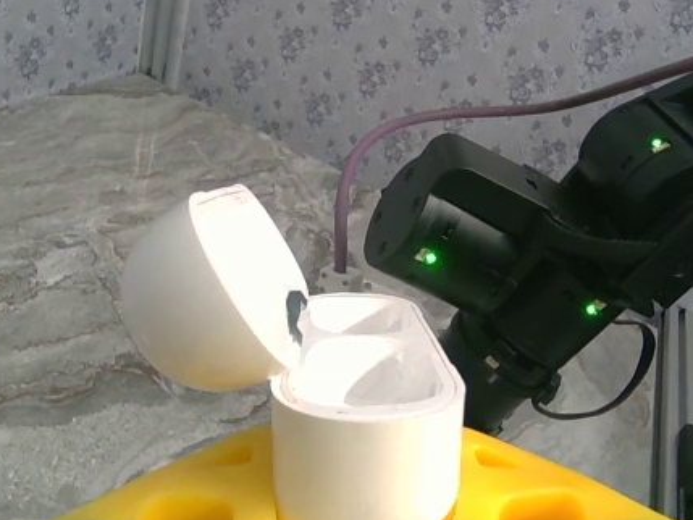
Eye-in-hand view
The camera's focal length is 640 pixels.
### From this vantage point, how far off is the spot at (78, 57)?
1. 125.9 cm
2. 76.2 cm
2

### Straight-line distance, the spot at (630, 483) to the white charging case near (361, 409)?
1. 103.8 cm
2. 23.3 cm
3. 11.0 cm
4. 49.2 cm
4

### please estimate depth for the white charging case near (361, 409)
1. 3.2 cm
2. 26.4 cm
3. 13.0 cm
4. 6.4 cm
4

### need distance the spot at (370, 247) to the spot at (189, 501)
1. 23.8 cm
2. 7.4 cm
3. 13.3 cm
1

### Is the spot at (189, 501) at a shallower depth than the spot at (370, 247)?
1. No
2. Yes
2

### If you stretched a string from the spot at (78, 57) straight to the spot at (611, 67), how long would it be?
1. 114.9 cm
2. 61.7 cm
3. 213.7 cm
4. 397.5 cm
2

